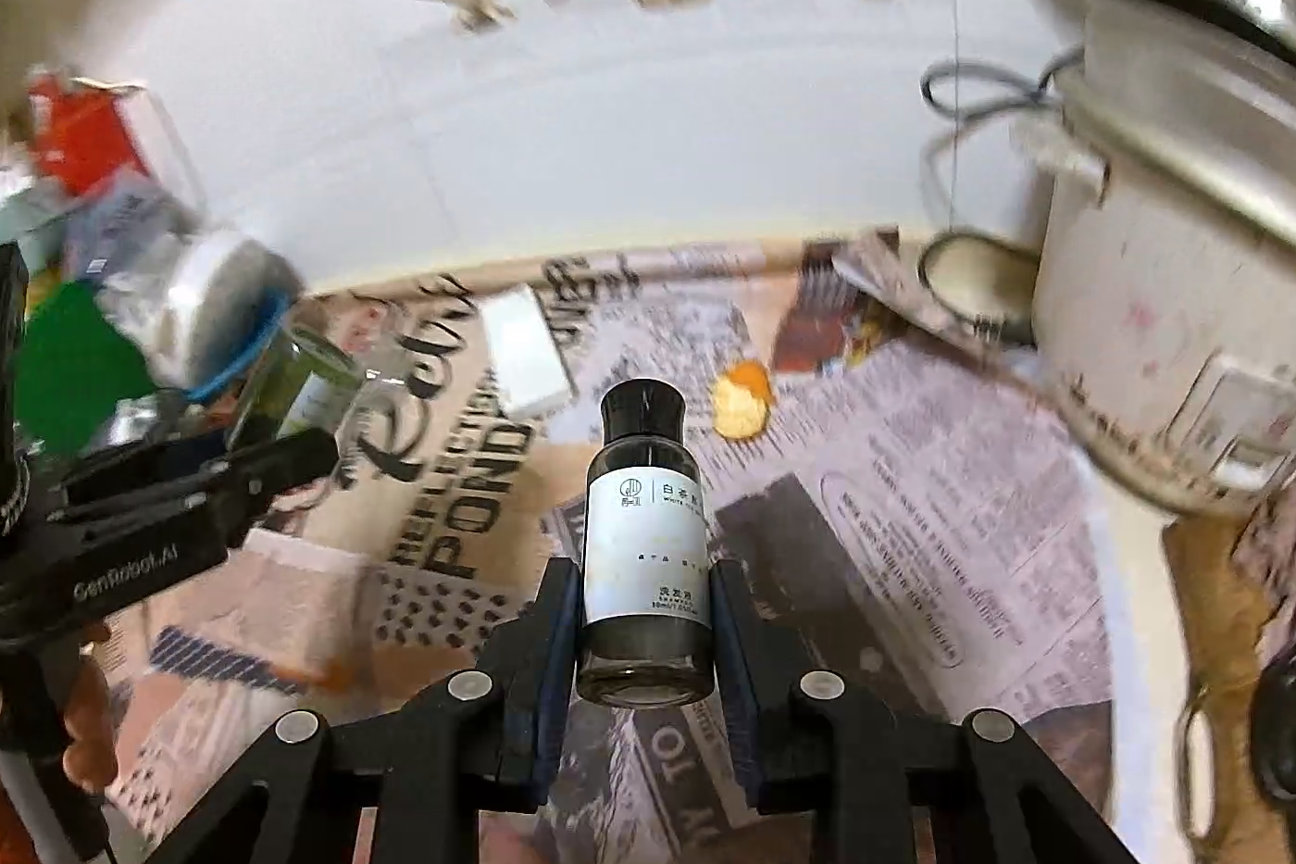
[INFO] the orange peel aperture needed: 4.2 centimetres.
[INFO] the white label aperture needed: 2.5 centimetres.
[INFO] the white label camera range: 10.9 centimetres.
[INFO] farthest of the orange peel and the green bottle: The orange peel.
